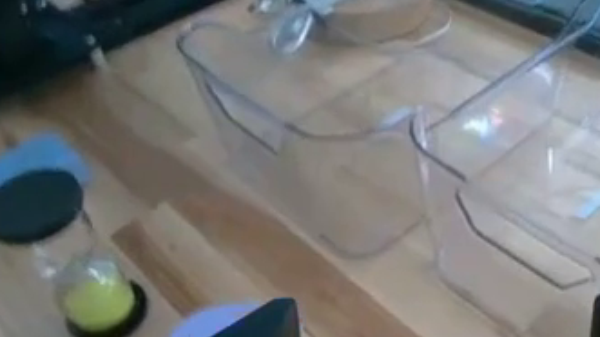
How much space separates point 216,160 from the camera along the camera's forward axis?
18.35 inches

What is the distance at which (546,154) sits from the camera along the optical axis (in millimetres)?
417

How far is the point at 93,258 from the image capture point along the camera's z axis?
0.343 meters

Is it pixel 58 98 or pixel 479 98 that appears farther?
pixel 58 98

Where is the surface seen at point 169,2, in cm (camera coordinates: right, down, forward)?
(-12.7, -16.6, 63.7)

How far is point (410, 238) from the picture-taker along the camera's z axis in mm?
378

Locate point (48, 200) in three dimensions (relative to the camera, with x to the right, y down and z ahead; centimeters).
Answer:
(-11.8, 1.6, 30.4)

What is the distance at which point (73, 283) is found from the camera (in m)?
0.339

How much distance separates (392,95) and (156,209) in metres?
0.210

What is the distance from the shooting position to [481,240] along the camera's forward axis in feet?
1.198

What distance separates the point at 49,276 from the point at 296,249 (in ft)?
0.460

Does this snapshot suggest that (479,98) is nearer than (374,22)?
Yes

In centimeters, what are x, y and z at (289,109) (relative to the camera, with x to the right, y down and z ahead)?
(-0.6, -4.8, 50.2)

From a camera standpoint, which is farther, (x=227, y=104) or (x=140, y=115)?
(x=140, y=115)

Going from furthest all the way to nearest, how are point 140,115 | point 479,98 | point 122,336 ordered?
point 140,115
point 479,98
point 122,336

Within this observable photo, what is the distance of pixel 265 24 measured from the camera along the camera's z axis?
24.16 inches

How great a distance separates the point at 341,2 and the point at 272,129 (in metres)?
0.265

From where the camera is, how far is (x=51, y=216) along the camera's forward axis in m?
0.296

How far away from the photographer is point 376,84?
0.513 m

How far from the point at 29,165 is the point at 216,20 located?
257mm

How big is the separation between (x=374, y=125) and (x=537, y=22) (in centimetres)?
20.8

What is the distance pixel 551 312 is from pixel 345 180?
0.570ft

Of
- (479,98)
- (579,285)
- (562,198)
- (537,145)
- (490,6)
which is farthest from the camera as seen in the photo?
(490,6)
